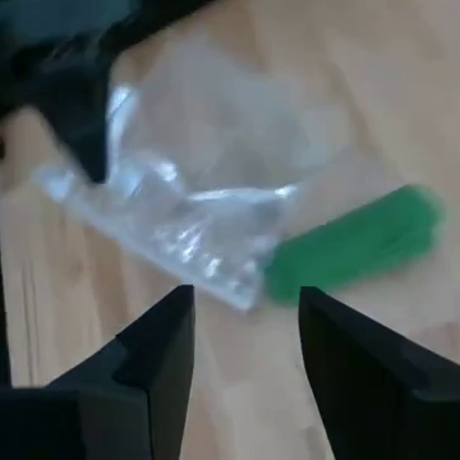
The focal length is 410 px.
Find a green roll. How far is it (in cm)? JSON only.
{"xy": [354, 243], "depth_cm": 28.8}
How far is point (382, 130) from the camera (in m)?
0.320
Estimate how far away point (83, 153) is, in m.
0.254
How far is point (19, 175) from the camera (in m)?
0.436
